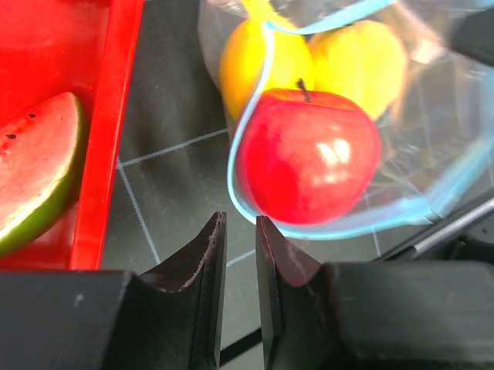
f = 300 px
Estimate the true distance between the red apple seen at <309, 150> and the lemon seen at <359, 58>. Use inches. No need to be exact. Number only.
4

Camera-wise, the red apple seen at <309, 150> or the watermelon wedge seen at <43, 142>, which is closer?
red apple

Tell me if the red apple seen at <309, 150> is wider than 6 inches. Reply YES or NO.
NO

